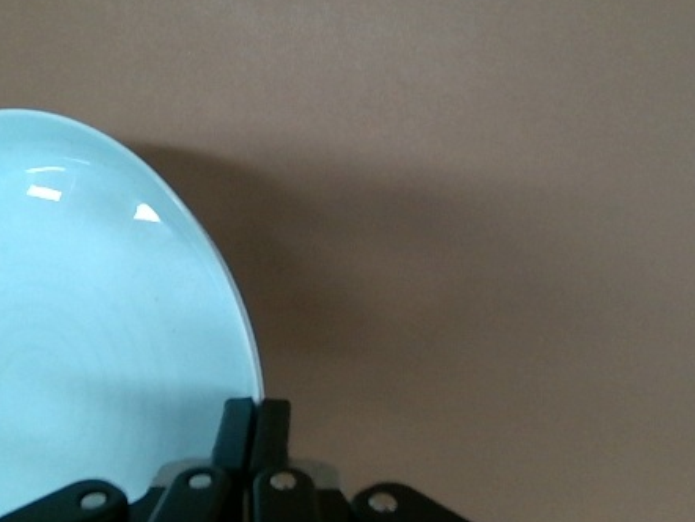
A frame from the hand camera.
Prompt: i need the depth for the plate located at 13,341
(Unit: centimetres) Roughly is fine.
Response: 19

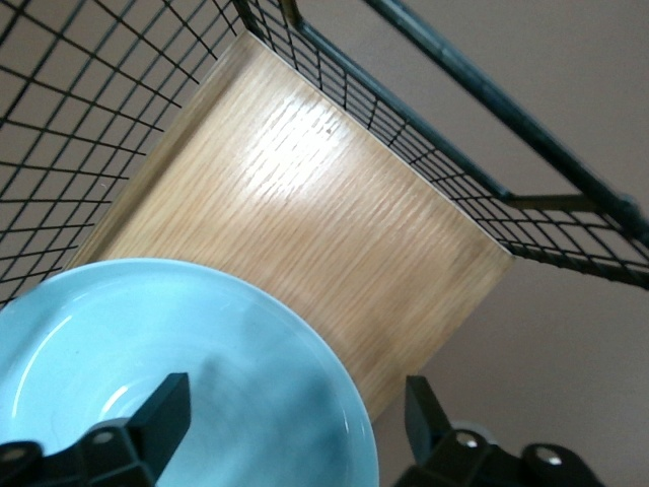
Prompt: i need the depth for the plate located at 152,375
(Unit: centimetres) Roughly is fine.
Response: 17

